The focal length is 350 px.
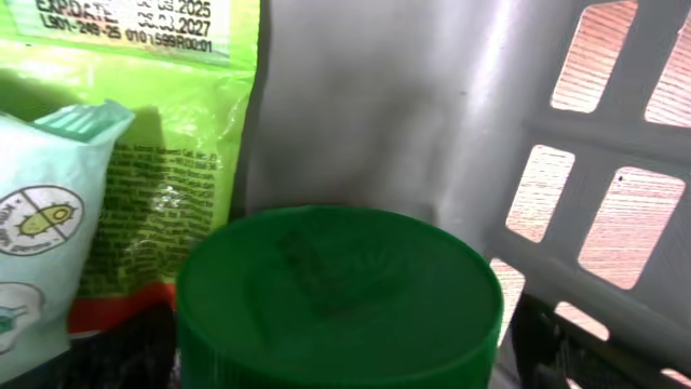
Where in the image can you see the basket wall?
[605,141]

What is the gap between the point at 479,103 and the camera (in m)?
0.109

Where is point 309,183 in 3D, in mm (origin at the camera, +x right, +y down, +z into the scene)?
(-11, -4, 103)

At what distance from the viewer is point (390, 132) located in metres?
0.105

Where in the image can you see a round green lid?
(335, 286)

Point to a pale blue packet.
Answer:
[49, 216]

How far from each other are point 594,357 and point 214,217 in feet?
0.291

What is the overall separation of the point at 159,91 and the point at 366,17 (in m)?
0.054

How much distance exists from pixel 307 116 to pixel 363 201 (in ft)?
0.106

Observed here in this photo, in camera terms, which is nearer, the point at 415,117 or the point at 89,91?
the point at 89,91

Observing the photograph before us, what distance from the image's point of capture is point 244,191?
3.92 inches

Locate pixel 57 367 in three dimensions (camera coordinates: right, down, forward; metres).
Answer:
(-0.050, 0.030, 0.061)

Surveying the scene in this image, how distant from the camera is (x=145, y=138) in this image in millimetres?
81

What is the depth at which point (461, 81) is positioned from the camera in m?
0.107

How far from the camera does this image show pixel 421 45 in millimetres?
99

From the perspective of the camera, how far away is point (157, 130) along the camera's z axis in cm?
8.1

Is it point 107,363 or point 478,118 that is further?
point 478,118

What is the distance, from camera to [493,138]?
0.111 metres

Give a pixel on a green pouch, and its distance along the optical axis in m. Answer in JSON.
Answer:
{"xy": [173, 131], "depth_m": 0.082}
